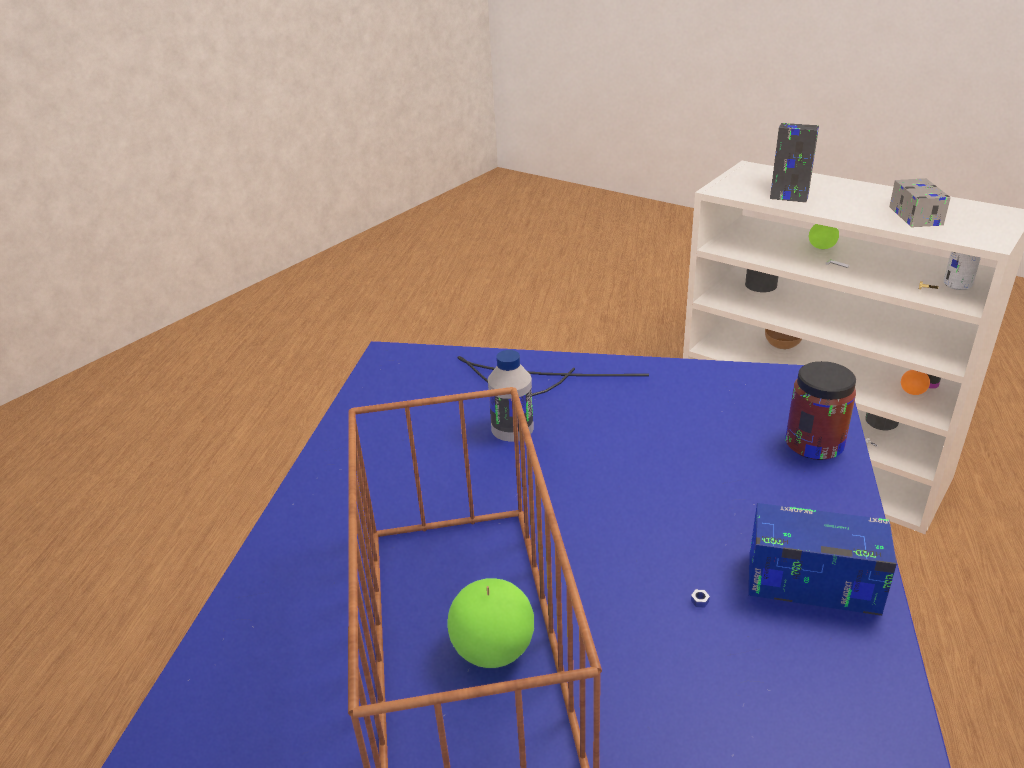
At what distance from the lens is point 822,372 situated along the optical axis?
1.024 metres

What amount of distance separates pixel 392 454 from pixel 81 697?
4.385ft

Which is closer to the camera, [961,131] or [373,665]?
[373,665]

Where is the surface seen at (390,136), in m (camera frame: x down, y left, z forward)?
(-1.207, 0.592, 4.100)

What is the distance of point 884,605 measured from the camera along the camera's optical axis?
836 mm

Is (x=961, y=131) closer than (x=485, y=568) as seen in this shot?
No

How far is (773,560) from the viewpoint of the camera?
0.841m

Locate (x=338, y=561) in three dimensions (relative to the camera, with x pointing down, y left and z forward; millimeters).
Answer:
(200, 195, 947)

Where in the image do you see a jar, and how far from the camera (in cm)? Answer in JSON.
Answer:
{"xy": [821, 410], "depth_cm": 100.7}

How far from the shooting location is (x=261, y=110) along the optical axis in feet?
11.402

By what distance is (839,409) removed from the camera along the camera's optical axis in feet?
3.295

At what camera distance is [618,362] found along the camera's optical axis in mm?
1266

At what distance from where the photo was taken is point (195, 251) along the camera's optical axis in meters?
3.428

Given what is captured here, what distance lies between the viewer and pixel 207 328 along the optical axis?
339.1 centimetres

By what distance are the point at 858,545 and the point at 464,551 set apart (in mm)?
414

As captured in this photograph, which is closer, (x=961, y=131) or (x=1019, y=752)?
(x=1019, y=752)

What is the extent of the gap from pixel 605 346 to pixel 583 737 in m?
2.472

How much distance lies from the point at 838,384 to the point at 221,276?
3067 millimetres
